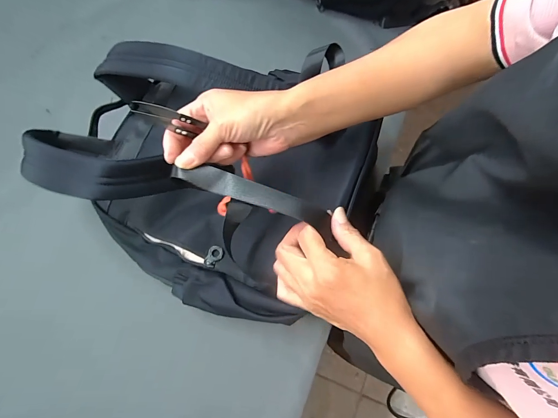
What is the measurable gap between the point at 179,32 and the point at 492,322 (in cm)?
74.3

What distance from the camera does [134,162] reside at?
27.6 cm

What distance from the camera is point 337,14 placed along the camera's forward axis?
0.557 metres

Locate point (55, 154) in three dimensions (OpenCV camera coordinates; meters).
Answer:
(-0.210, -0.051, 0.269)

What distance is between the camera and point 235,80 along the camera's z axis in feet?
1.105

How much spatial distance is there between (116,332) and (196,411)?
0.170 m

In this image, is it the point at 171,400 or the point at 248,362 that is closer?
the point at 171,400

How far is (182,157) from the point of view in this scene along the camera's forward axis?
0.250 meters

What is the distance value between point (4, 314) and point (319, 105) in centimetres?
50.6

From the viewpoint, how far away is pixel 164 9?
585 mm

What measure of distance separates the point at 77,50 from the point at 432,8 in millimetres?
692

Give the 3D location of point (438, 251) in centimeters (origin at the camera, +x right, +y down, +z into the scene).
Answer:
(10.6, 2.8, 19.0)

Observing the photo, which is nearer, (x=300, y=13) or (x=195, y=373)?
(x=195, y=373)

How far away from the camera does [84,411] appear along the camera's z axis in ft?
1.214

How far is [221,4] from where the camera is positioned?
0.589 m

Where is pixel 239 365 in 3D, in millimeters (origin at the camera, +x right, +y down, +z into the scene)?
(-60, 239, 435)

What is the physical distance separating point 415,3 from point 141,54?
46.4 cm

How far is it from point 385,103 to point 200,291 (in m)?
0.279

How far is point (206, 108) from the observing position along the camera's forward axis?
255mm

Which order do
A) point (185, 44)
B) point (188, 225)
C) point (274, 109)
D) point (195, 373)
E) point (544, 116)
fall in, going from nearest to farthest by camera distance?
point (544, 116) < point (274, 109) < point (188, 225) < point (195, 373) < point (185, 44)

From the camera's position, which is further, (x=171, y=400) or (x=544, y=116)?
(x=171, y=400)

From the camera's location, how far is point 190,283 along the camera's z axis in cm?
33.2

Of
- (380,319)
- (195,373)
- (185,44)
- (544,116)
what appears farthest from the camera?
(185,44)
